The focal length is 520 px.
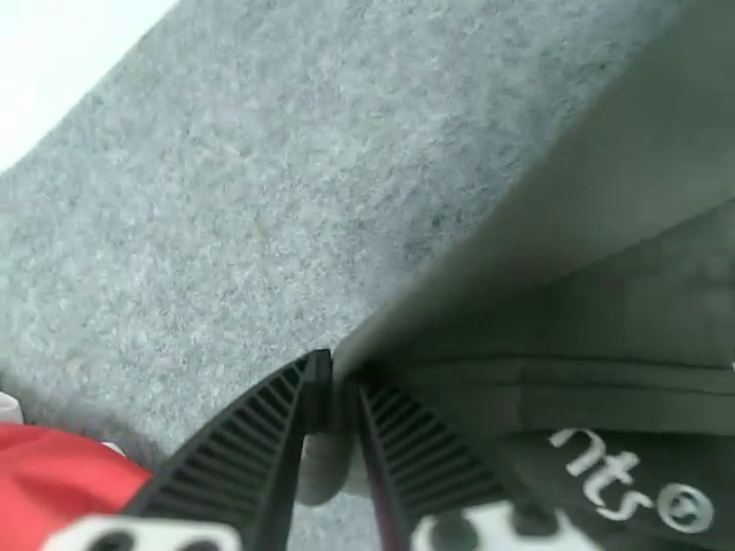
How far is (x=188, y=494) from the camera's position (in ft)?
0.270

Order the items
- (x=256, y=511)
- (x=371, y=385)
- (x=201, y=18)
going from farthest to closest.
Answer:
(x=201, y=18) > (x=371, y=385) > (x=256, y=511)

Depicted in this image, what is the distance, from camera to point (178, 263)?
0.830 ft

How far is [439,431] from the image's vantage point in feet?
0.329

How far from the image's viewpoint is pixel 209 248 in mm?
249

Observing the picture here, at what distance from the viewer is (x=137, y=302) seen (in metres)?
0.257

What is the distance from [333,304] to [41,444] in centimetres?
14.0

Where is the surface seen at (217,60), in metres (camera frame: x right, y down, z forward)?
(-0.077, -0.112, 0.270)

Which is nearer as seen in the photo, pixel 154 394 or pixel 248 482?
pixel 248 482

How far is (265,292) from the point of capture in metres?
0.234

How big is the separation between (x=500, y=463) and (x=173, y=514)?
54 millimetres

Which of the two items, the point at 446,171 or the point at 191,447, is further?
the point at 446,171

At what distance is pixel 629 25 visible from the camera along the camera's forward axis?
7.95 inches

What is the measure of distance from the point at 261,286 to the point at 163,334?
2.20 inches

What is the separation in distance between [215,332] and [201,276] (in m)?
0.029

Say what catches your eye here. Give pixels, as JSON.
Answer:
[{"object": "olive shirt", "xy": [597, 288]}]

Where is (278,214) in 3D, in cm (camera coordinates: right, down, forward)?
(-4.0, -2.9, 23.9)

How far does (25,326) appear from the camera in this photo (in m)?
0.278
